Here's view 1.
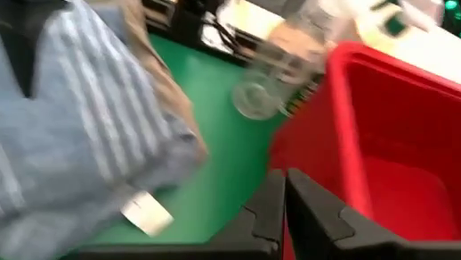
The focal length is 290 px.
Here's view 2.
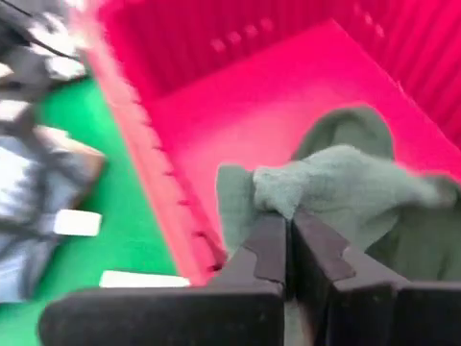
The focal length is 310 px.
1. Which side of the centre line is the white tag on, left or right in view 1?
left
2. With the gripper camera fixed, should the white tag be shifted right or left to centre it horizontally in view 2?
right
